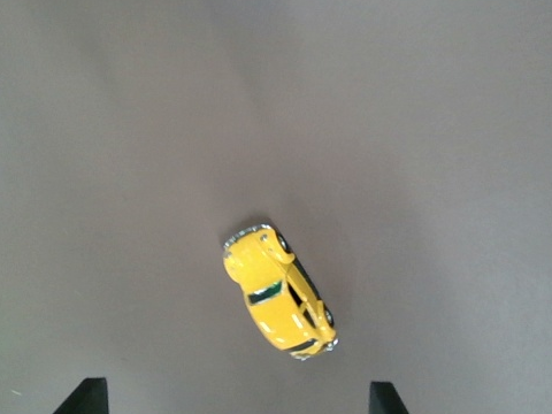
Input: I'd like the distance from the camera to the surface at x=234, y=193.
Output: 319 mm.
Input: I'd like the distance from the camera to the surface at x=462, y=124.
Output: 277 mm.
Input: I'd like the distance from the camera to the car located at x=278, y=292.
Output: 301 mm.
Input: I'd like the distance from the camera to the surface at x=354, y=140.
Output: 292 mm.
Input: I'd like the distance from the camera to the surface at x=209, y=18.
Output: 284 mm.
